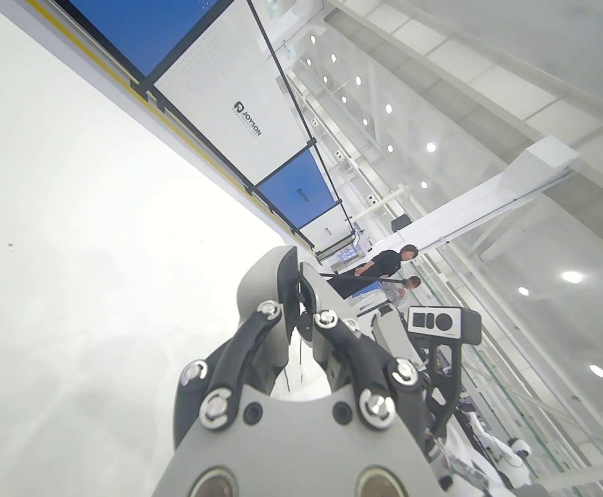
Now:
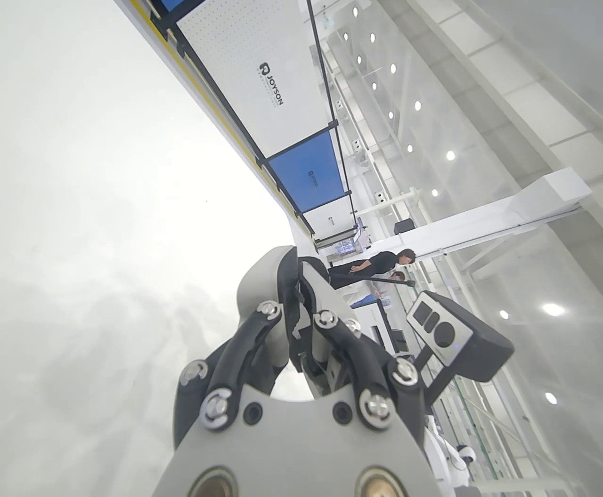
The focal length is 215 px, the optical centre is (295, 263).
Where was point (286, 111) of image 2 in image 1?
[265, 139]
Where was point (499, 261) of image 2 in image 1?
[504, 239]
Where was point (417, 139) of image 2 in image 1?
[395, 139]
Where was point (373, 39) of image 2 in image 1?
[334, 58]
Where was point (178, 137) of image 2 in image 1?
[169, 189]
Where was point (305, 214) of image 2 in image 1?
[302, 230]
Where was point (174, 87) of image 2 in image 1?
[159, 147]
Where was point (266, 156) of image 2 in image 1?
[255, 183]
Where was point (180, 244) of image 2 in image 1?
[184, 283]
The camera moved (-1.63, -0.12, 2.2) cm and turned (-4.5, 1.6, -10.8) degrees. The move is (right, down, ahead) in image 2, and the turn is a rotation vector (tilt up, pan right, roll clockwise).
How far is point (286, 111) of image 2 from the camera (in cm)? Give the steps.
Same point in image 1: (265, 139)
Lens distortion: small
With the camera's turn undone = (265, 139) rotated by (4.5, -1.6, 10.8) degrees = (284, 111)
Parallax in x = 284 - 286 = -2 px, too small to triangulate
Depth by eye: about 210.3 cm
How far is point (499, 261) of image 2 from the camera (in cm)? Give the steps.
Same point in image 1: (504, 239)
Lens distortion: too large to triangulate
Depth by eye: about 341.1 cm
